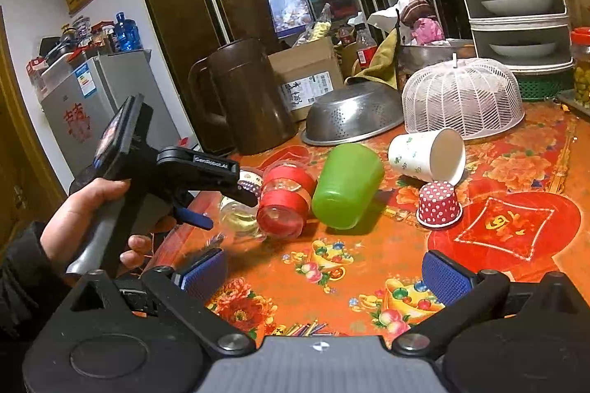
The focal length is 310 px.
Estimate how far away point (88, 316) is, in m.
0.051
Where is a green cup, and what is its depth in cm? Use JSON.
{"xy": [348, 186], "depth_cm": 32.1}
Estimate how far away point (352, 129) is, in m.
0.585
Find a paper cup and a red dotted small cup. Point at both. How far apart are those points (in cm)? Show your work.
Paper cup: pixel (428, 155), depth ≈ 31.7 cm
Red dotted small cup: pixel (439, 203), depth ≈ 28.6 cm
Difference in the image plane ≈ 4.9 cm
Depth difference = 31.7 - 28.6 = 3.1 cm
Distance = sqrt(difference in the image plane^2 + depth difference^2) = sqrt(4.9^2 + 3.1^2) = 5.8 cm
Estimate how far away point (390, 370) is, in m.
0.048
